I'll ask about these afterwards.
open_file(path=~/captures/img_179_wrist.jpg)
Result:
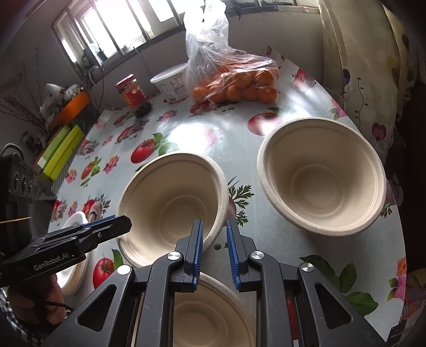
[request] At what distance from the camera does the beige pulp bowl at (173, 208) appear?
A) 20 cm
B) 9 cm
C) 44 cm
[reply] A
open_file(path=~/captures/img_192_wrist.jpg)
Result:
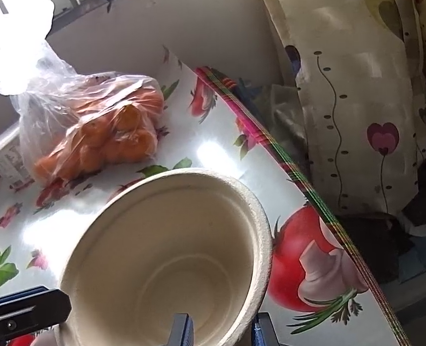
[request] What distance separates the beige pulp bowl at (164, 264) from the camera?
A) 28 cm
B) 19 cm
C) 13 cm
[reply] B
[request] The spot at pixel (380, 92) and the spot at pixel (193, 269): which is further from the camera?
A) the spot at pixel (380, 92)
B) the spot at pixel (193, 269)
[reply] A
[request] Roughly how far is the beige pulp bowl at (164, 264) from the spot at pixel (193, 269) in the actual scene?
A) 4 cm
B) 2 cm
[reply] B
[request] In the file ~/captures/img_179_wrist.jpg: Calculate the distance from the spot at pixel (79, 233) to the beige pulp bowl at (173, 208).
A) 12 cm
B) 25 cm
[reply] A
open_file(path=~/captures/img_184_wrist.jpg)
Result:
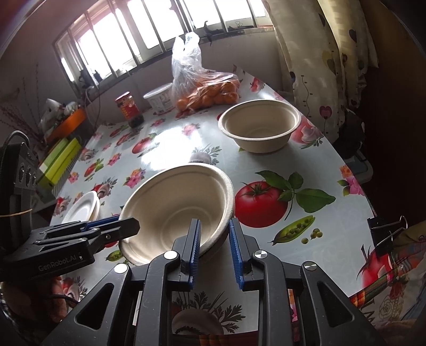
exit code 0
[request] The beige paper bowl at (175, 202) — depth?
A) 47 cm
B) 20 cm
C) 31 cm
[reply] B
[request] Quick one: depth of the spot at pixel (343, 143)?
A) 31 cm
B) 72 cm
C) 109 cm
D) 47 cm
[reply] D
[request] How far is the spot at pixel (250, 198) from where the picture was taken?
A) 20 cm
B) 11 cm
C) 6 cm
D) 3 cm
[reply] A
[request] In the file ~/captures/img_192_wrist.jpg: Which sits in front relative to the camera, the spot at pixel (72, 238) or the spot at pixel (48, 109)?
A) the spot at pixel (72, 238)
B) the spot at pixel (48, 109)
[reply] A
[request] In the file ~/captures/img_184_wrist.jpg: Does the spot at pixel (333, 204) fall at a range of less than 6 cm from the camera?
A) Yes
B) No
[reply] B
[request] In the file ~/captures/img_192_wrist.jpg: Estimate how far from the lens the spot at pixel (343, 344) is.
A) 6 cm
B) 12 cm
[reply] B
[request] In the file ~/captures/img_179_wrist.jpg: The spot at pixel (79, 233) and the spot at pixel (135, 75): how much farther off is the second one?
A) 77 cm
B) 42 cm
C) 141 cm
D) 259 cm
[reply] B
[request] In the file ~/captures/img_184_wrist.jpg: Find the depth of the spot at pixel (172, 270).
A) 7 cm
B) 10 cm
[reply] A
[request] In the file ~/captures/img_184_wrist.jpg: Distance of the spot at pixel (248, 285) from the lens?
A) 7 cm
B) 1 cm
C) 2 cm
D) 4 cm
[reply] A
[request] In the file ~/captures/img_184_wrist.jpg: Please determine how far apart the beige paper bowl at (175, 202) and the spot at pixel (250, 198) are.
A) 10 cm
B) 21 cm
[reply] A
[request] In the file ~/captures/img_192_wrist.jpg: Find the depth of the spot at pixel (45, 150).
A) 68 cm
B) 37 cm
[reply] B
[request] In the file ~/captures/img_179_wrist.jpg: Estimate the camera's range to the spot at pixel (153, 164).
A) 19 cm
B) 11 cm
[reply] A
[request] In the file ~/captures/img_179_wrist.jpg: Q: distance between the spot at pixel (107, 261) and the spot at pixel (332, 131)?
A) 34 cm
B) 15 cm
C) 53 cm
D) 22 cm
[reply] A
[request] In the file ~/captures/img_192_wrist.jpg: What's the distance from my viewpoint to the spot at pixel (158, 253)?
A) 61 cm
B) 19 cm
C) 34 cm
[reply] B
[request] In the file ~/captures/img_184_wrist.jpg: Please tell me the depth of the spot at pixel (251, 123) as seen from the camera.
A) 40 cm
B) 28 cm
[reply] B
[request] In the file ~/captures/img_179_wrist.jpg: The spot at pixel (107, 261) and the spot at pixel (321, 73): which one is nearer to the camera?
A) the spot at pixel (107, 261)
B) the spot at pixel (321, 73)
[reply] A
